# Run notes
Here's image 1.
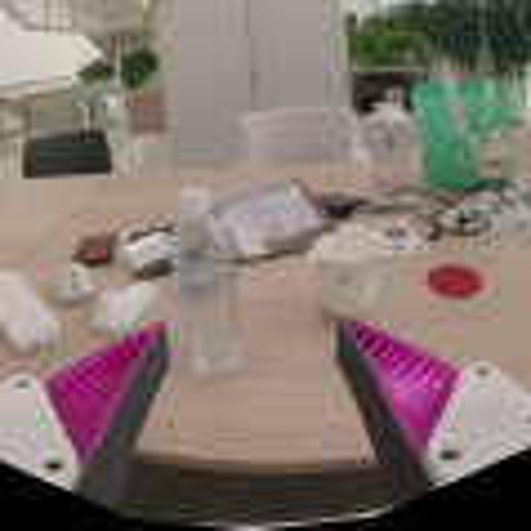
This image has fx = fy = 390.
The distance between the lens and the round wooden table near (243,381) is 42.0 cm.
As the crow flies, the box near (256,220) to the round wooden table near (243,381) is 42.5 cm.
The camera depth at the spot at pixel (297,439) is 34.2 cm.
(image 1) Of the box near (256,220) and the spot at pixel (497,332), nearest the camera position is the spot at pixel (497,332).
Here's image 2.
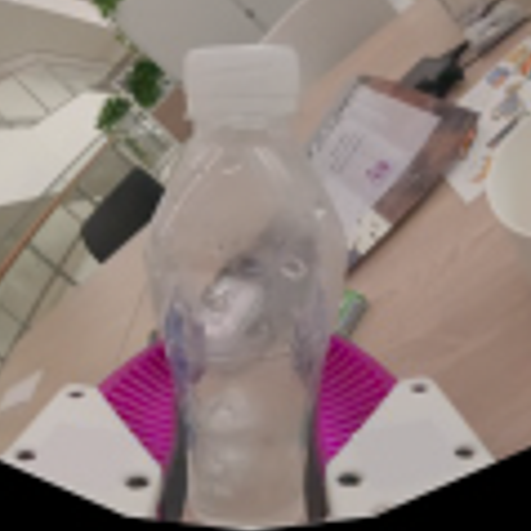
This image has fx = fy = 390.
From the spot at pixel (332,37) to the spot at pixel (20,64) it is 533.3 cm.
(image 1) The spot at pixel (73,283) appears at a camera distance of 56.8 cm.
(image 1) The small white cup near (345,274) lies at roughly 45.6 cm from the camera.
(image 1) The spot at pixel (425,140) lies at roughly 85.6 cm from the camera.
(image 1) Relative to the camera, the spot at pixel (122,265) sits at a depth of 67.9 cm.
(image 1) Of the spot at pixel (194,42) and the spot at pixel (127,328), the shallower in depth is the spot at pixel (127,328).
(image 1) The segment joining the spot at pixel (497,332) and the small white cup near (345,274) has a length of 21.6 cm.
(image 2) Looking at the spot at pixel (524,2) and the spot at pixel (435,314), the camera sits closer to the spot at pixel (435,314).
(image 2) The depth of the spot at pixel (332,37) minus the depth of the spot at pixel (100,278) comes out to -37.4 cm.
